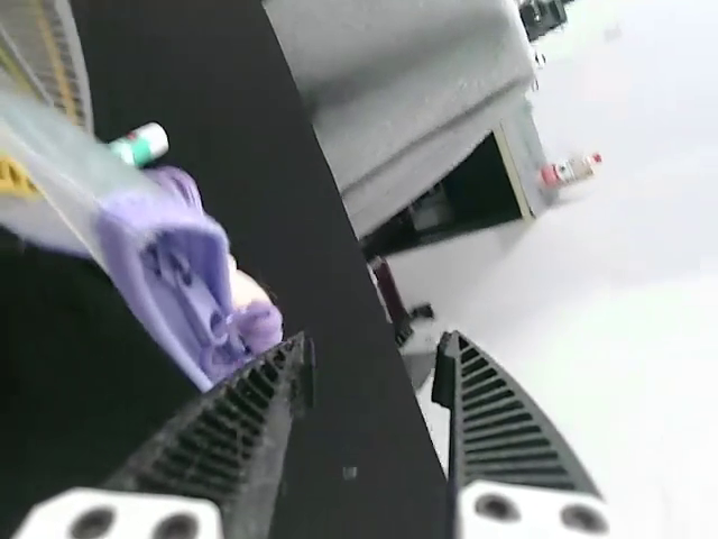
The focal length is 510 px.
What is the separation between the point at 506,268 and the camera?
5.855ft

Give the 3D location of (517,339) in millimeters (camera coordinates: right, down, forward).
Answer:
(477, 216, 1462)

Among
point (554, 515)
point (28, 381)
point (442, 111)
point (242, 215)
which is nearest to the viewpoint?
point (554, 515)

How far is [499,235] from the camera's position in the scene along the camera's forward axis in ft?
5.91

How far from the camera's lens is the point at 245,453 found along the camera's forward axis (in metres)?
0.09

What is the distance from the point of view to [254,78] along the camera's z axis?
0.55 m

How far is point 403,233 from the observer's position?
6.540 feet

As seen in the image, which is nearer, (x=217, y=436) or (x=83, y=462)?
(x=217, y=436)

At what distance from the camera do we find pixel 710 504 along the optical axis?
2.367 ft

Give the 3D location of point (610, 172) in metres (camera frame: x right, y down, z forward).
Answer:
(0.850, -0.301, 1.674)

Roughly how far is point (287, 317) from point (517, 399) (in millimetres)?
391

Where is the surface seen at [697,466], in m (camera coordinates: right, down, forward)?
(0.543, 0.317, 0.795)

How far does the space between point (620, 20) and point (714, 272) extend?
33.52 inches

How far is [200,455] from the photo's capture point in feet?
0.29

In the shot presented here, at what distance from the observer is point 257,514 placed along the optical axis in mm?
88

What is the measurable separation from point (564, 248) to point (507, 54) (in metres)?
1.22

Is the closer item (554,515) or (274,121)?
(554,515)

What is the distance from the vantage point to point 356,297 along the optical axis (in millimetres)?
586

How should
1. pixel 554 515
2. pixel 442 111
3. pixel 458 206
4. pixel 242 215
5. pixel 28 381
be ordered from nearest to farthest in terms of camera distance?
pixel 554 515 < pixel 28 381 < pixel 242 215 < pixel 442 111 < pixel 458 206

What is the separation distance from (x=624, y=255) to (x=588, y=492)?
169.5 cm

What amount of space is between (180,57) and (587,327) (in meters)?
1.23

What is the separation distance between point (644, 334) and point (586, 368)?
0.564 feet

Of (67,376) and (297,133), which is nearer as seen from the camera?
(67,376)
